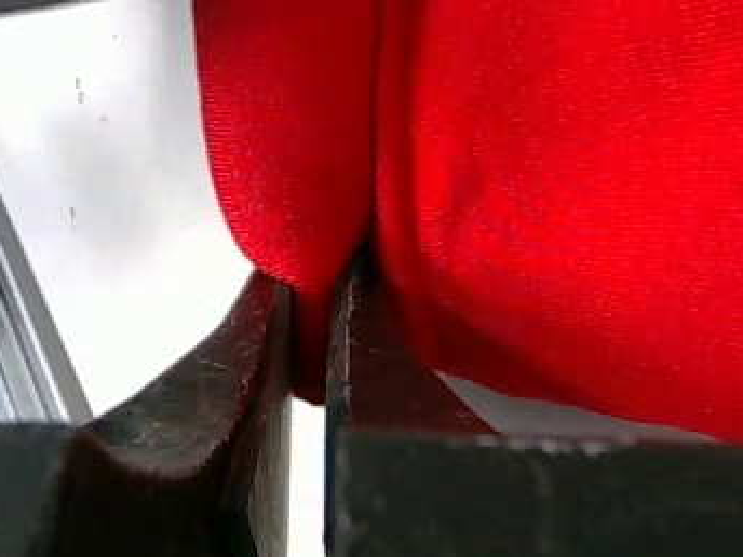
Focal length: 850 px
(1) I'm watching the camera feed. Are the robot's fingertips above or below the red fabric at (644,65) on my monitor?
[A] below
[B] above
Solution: A
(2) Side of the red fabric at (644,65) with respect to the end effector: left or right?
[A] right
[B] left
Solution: A
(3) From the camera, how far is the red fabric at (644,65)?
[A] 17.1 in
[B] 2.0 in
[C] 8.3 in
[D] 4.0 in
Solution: D
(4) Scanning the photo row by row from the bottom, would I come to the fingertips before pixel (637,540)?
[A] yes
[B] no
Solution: B
